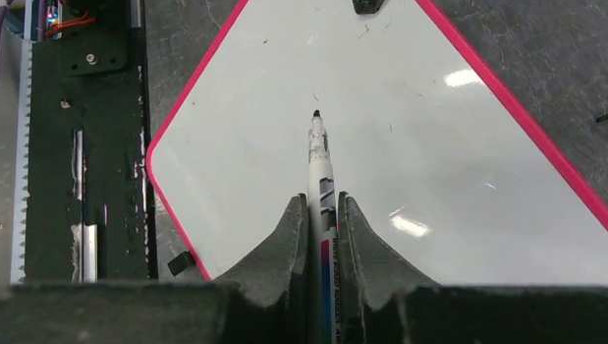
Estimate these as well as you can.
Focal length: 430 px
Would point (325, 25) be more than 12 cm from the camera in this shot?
Yes
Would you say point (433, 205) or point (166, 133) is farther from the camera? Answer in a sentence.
Point (166, 133) lies farther out.
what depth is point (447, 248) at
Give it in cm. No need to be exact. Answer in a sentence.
I'd estimate 23 cm.
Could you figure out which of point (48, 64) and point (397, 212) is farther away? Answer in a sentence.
Point (48, 64), it's more distant.
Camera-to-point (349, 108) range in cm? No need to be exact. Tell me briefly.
Roughly 25 cm.
